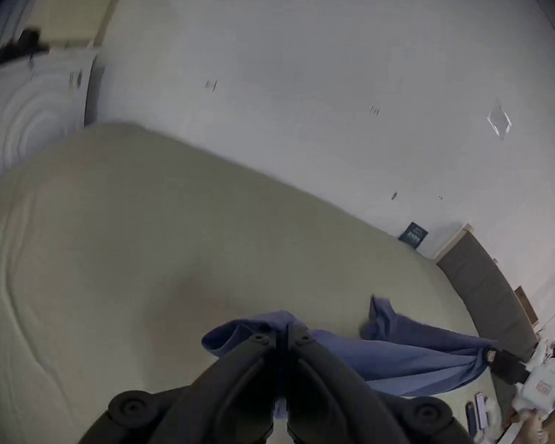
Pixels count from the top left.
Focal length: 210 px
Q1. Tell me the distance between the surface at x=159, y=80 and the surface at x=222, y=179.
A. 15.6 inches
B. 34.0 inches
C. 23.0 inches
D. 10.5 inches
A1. C

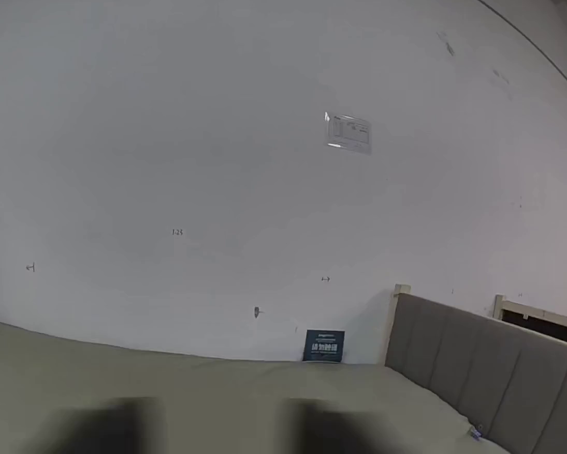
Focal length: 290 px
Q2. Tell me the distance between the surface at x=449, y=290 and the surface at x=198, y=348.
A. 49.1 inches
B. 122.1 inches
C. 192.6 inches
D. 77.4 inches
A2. A

